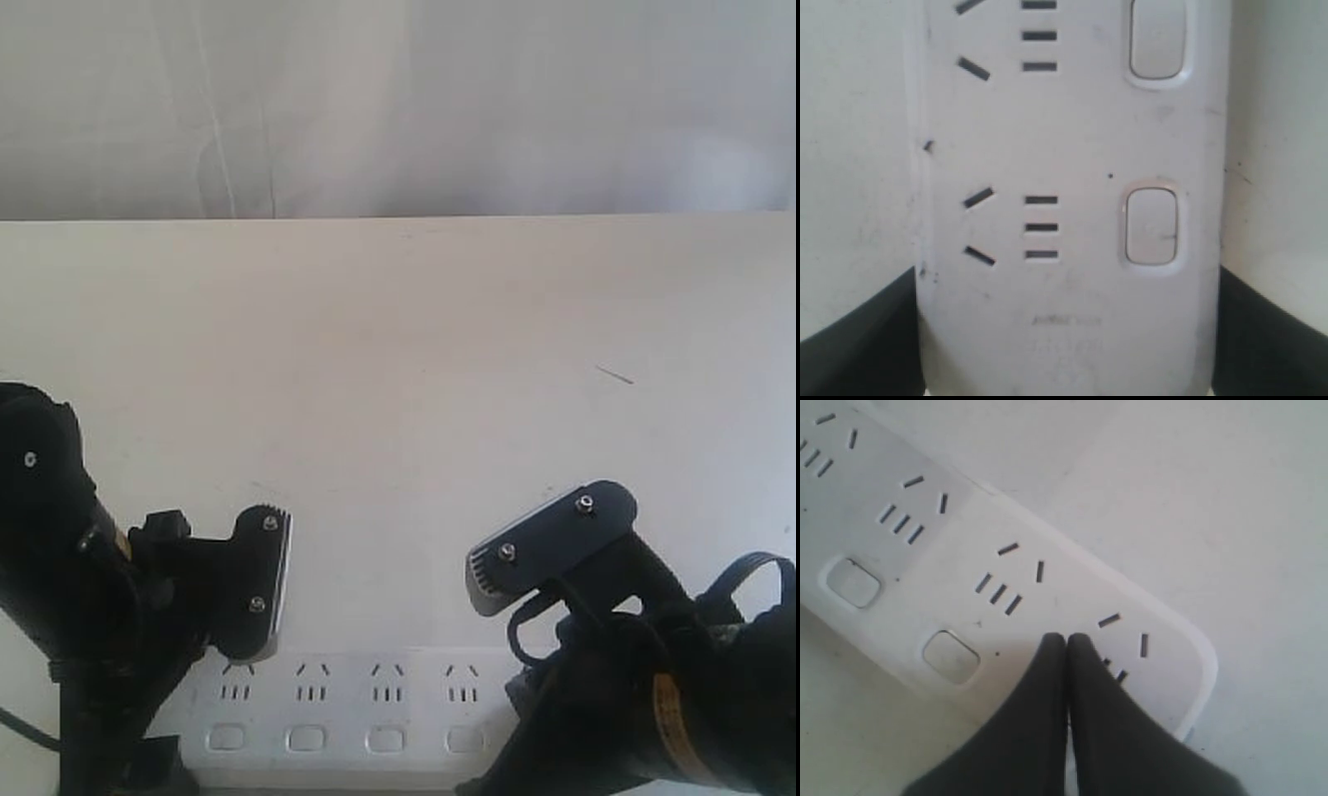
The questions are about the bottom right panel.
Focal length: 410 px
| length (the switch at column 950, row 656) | 1.9 cm. |
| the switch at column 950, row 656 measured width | 1.3 cm. |
